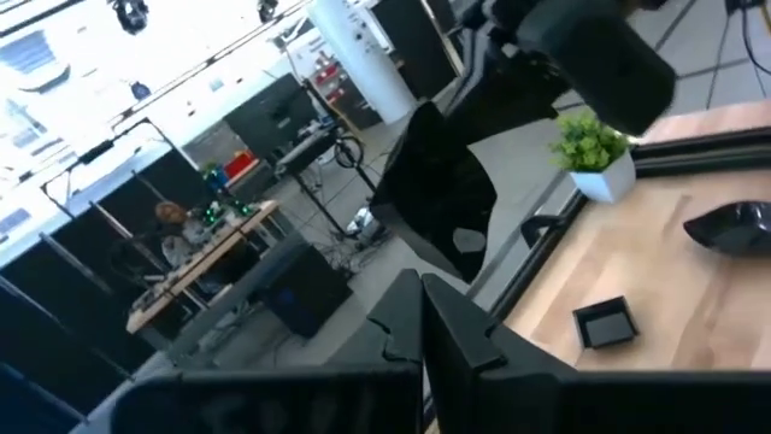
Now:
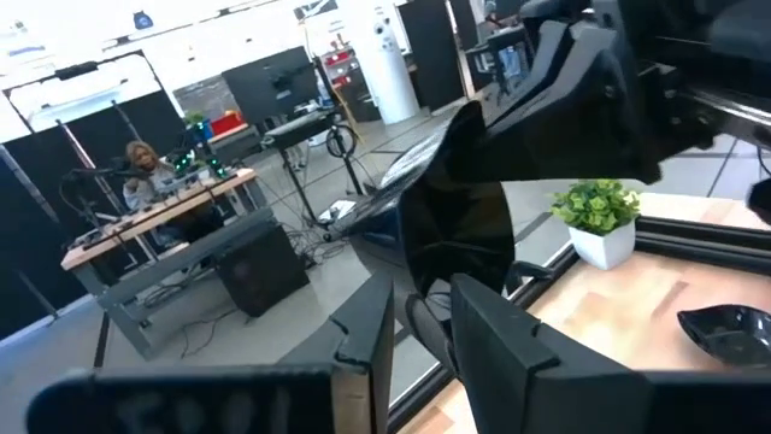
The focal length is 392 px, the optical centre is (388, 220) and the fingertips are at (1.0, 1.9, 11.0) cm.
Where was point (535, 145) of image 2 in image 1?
[476, 116]
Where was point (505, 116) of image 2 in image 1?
[452, 103]
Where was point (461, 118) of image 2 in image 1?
[419, 115]
